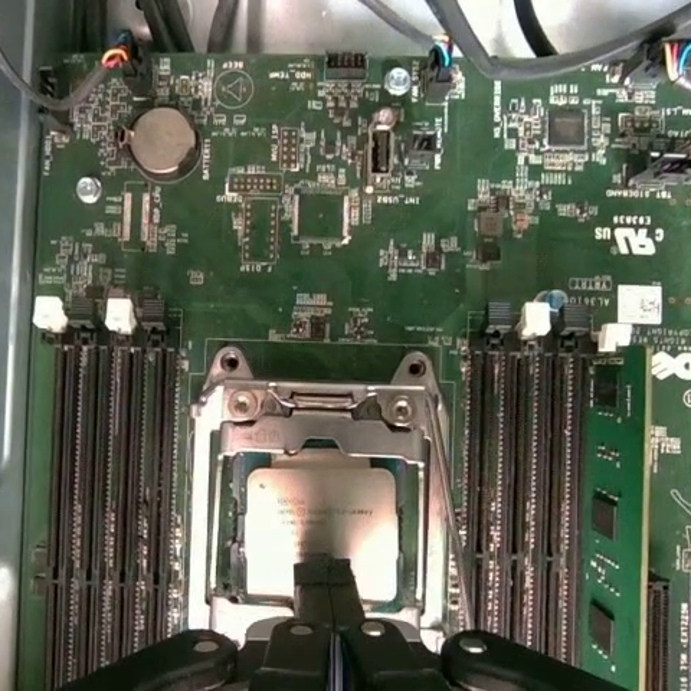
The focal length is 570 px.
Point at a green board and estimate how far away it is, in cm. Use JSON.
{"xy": [272, 252], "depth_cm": 17.4}
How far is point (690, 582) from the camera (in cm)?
16.7
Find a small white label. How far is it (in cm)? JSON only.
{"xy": [637, 301], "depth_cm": 17.0}
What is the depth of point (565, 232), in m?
0.171
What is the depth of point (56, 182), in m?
0.178
